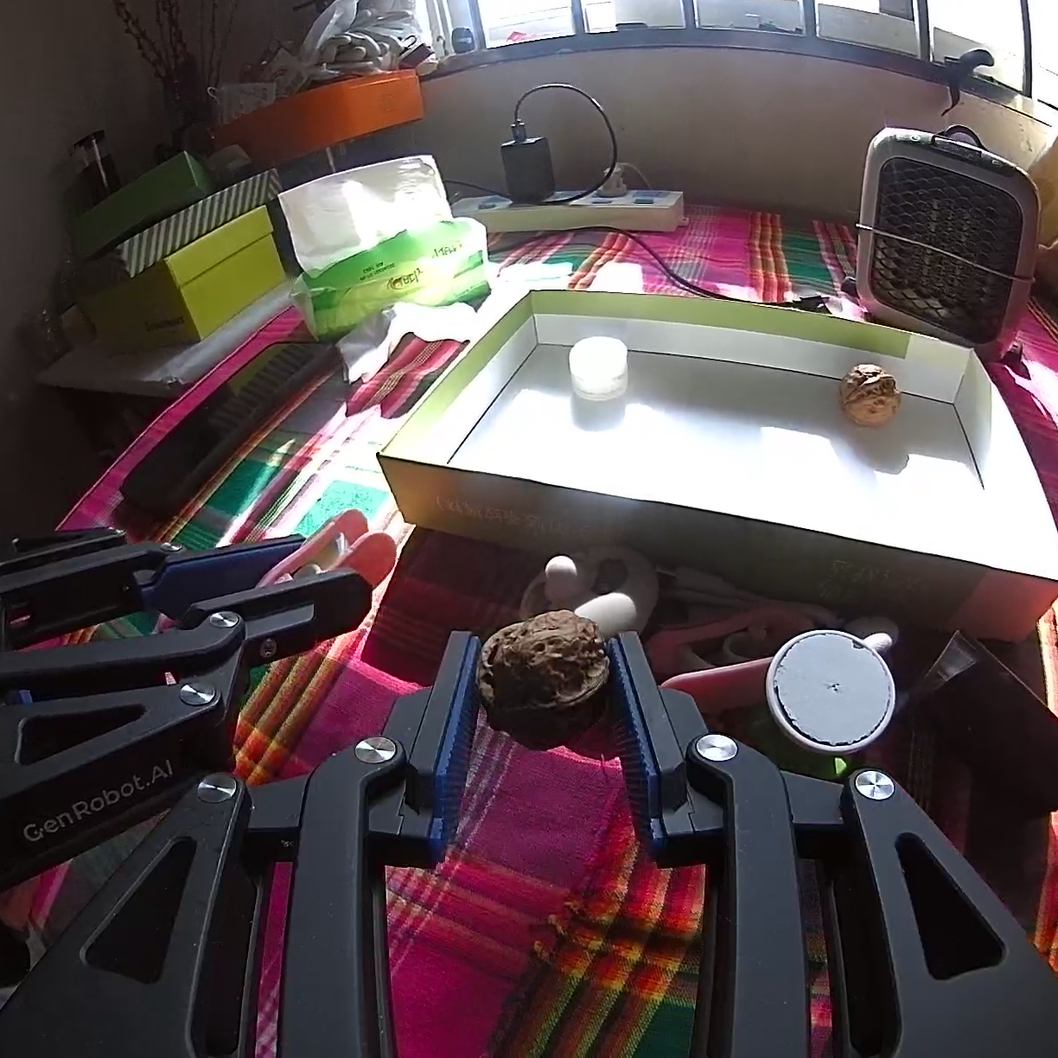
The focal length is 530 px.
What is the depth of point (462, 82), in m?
0.533
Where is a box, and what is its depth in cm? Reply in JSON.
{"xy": [731, 467], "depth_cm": 20.4}
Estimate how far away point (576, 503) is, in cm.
16.1
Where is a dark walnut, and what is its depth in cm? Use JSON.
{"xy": [544, 669], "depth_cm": 10.1}
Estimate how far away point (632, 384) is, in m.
0.253
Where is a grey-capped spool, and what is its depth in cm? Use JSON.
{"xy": [827, 685], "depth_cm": 10.8}
